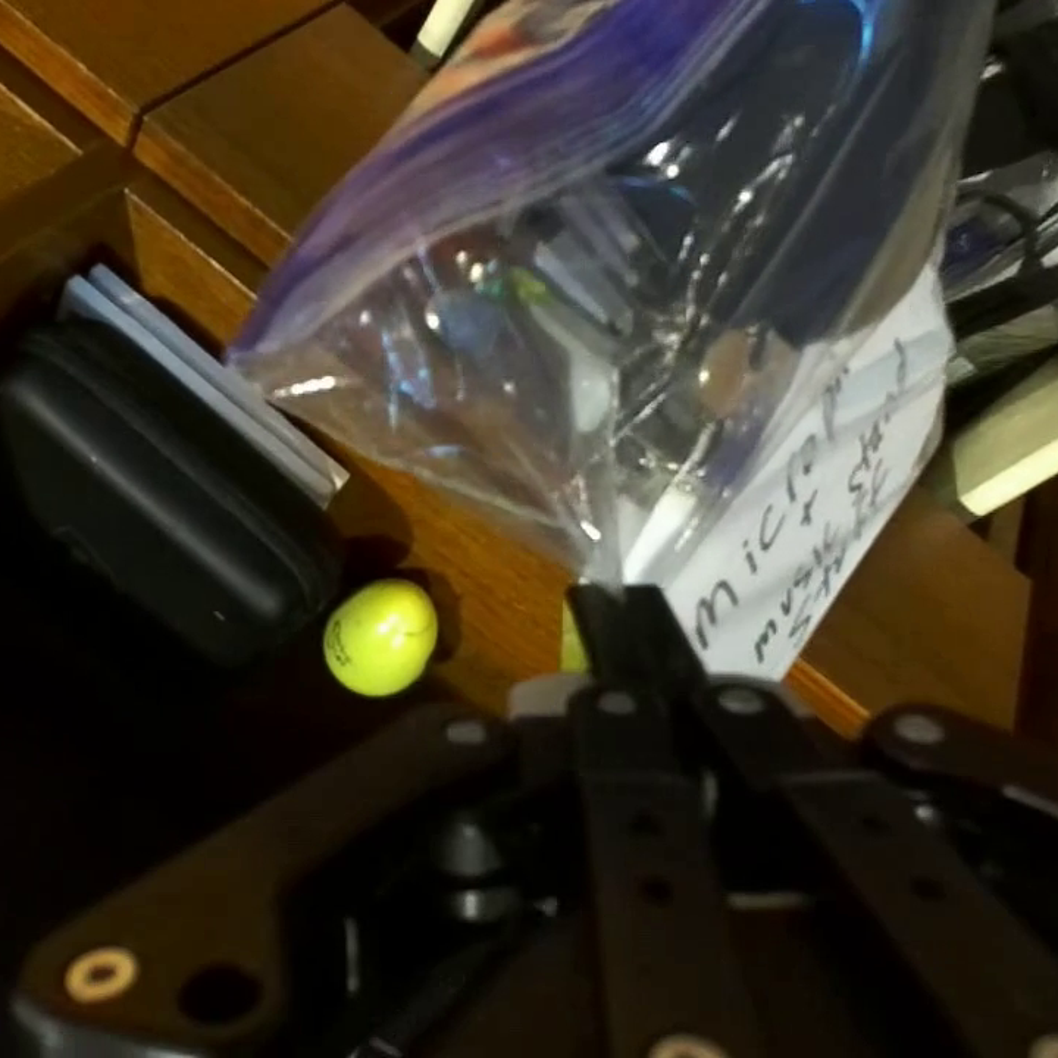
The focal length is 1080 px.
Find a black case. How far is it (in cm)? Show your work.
Position in the image: (159, 491)
Endpoints: (10, 366), (303, 623)
Size in pixels = √((303 - 10)² + (623 - 366)²) = 390 px
True size ≈ 11.5 cm
Depth = focal length × true size / size in pixels = 1080 × 11.5 / 390 = 31.8 cm
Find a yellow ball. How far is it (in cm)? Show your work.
Position in the image: (381, 635)
Endpoints: (334, 677), (431, 599)
Size in pixels = √((431 - 334)² + (677 - 599)²) = 124 px
True size ≈ 4.5 cm
Depth = focal length × true size / size in pixels = 1080 × 4.5 / 124 = 39.2 cm
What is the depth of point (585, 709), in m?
0.126
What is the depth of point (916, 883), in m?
0.089
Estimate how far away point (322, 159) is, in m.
0.357
